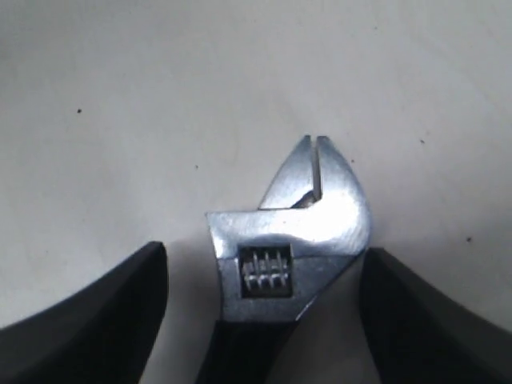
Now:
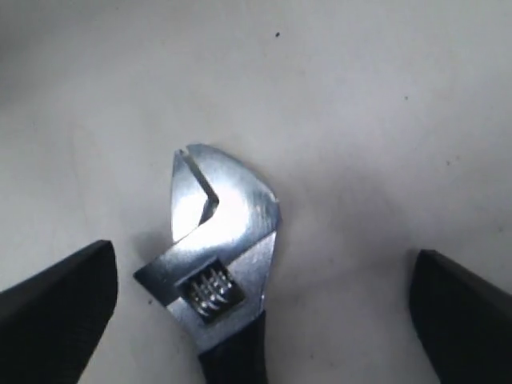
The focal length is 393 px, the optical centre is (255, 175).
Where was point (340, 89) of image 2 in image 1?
[143, 155]
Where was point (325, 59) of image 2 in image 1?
[130, 127]
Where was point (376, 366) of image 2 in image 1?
out of view
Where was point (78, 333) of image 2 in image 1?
on the gripper
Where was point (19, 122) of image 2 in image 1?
out of view
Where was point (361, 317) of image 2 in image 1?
out of view
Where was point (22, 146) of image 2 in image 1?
out of view
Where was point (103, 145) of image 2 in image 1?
out of view
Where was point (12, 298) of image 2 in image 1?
on the gripper
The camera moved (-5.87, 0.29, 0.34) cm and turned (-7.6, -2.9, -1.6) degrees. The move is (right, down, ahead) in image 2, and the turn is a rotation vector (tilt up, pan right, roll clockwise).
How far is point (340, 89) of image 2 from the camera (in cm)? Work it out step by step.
Same point in image 1: (143, 155)
Lens distortion: small
Without the rotation = (143, 155) rotated by (7.6, 2.9, 1.6) degrees = (164, 100)
Parallax in x = 164 − 340 = -176 px
Pixels from centre = 164 − 255 = -91 px
Depth = (focal length × move right − pixels from centre × move ahead) / parallax = (393 × (-5.87) − (-91) × 0.34) / (-176) = (-2306.91 − (-30.94)) / (-176) = -2275.97 / (-176) = 12.9 cm
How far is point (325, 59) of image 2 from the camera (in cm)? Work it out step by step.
Same point in image 1: (130, 127)
Lens distortion: small
Without the rotation = (130, 127) rotated by (7.6, 2.9, 1.6) degrees = (151, 71)
Parallax in x = 151 − 325 = -174 px
Pixels from centre = 151 − 255 = -104 px
Depth = (focal length × move right − pixels from centre × move ahead) / parallax = (393 × (-5.87) − (-104) × 0.34) / (-174) = (-2306.91 − (-35.36)) / (-174) = -2271.55 / (-174) = 13.1 cm
